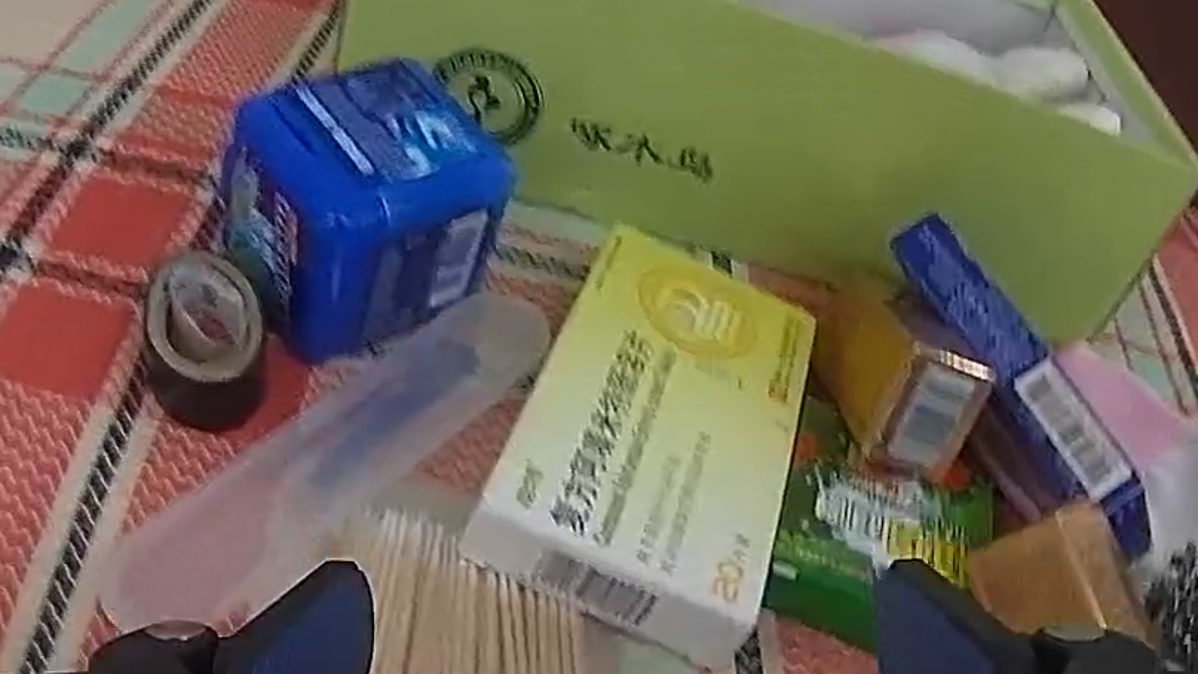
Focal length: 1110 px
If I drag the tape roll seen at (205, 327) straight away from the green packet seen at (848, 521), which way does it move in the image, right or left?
Left.
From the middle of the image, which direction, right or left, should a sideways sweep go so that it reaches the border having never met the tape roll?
Right.
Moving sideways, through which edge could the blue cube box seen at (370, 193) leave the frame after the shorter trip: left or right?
Left.
